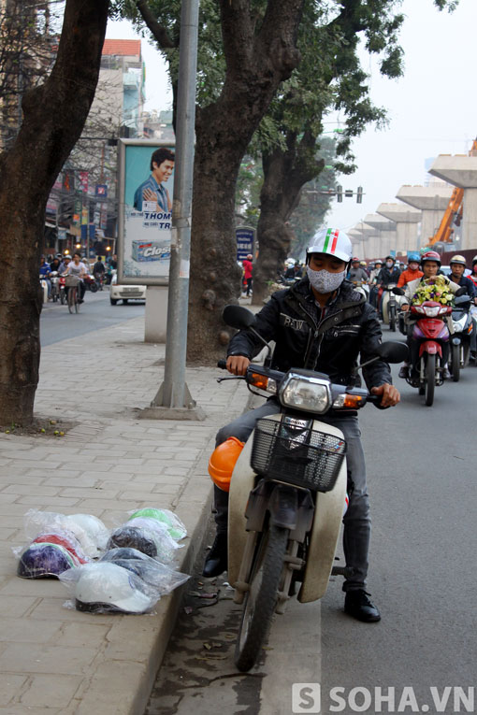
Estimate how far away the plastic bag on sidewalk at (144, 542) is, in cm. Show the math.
Edges: (113, 530), (179, 548)
Real size ~ 32.9 cm
Size in the image = sqrt((179 - 113)**2 + (548 - 530)**2) = 68 px
Focal length ~ 950 px
Distance = focal length * real size / size in the image = 950 * 32.9 / 68 = 459.6 cm
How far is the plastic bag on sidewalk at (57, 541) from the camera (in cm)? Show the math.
Edges: (32, 539), (91, 557)
Real size ~ 28.9 cm
Size in the image = sqrt((91 - 32)**2 + (557 - 539)**2) = 62 px
Distance = focal length * real size / size in the image = 950 * 28.9 / 62 = 442.8 cm
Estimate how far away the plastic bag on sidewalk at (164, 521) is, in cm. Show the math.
Edges: (132, 512), (186, 535)
Real size ~ 31.3 cm
Size in the image = sqrt((186 - 132)**2 + (535 - 512)**2) = 59 px
Distance = focal length * real size / size in the image = 950 * 31.3 / 59 = 504.0 cm
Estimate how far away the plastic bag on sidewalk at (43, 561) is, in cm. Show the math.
Edges: (18, 562), (78, 562)
Real size ~ 27.3 cm
Size in the image = 78 - 18 = 60 px
Distance = focal length * real size / size in the image = 950 * 27.3 / 60 = 432.2 cm
